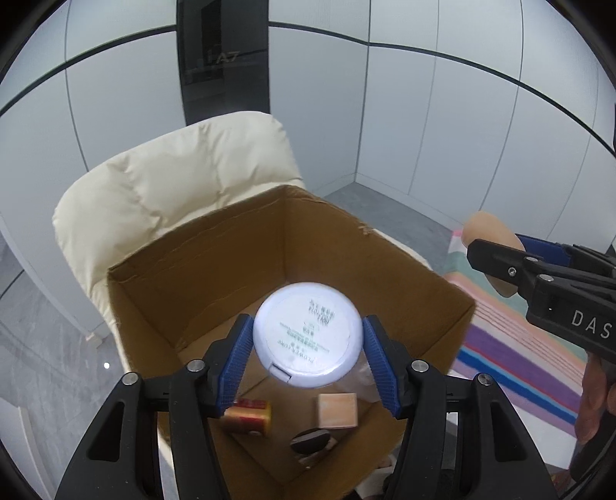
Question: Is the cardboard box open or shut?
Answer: Open at the top

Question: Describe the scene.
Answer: A black gripper with blue fingertips holds a round white item over a brown box with a few small objects inside. The box rests on a cream padded seat in a room with white panelled walls and a grey floor. A second black arm and a striped surface are visible on the right.

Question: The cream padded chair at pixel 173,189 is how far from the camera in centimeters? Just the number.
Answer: 37.5

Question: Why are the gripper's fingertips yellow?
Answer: They aren't yellow; the fingertips are blue.

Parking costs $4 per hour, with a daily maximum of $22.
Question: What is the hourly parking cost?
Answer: Parking costs $4 per hour.

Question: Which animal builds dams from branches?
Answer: Beavers build dams from branches and mud.

